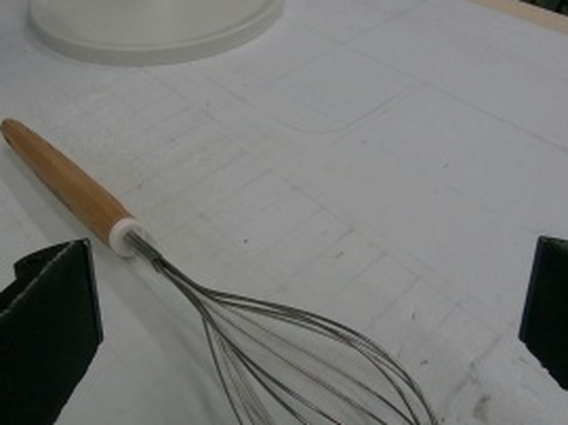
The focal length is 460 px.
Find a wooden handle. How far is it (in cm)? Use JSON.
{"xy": [83, 194], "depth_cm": 20.8}
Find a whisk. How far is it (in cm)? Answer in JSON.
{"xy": [331, 407], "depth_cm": 16.6}
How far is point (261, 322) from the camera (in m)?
0.188
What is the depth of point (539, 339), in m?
0.090
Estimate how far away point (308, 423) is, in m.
0.162
